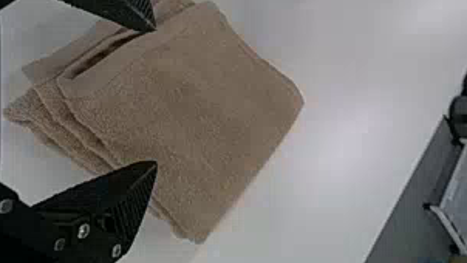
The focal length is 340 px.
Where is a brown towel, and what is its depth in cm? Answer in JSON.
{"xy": [184, 104], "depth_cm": 31.8}
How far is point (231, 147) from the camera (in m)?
0.342
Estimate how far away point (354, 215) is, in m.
0.463
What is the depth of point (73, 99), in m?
0.262
